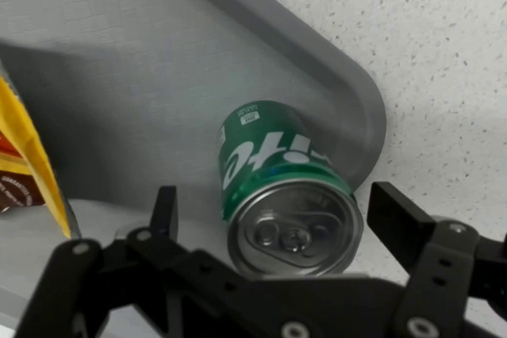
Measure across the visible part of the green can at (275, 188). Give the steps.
Real size: about 5.0 cm
Opposite edges: (221, 193), (346, 183)
Size in pixels = sqrt((346 - 221)^2 + (193 - 183)^2) = 125 px
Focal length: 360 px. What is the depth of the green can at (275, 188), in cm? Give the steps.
Depth = focal length * real size / size in pixels = 360 * 5.0 / 125 = 14.4 cm
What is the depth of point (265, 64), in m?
0.216
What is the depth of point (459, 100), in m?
0.230
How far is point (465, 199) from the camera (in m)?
0.262
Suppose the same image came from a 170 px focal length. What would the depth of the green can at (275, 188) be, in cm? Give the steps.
Depth = focal length * real size / size in pixels = 170 * 5.0 / 125 = 6.8 cm
